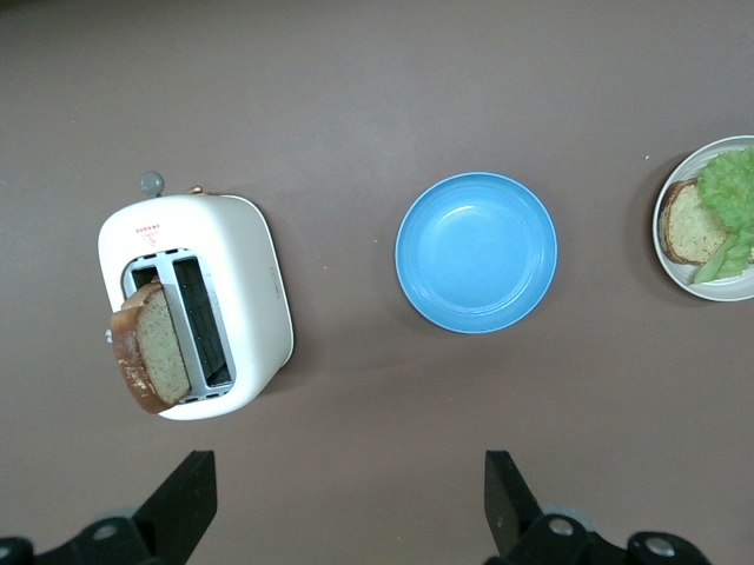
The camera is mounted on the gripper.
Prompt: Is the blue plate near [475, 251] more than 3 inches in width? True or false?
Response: true

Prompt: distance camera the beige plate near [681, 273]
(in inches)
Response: 22.4 inches

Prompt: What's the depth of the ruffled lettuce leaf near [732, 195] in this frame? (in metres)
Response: 0.543 metres

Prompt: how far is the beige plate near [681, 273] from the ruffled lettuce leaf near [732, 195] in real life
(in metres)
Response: 0.106 metres

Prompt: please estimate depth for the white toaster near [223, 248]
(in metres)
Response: 0.435 metres

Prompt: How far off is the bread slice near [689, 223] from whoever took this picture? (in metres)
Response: 0.554 metres

